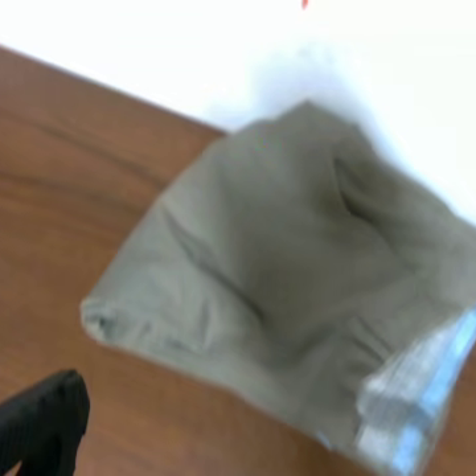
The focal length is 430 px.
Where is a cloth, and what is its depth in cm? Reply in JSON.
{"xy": [296, 266], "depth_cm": 34.8}
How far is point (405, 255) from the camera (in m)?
0.364
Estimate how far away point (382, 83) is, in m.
0.326
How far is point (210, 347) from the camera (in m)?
0.317
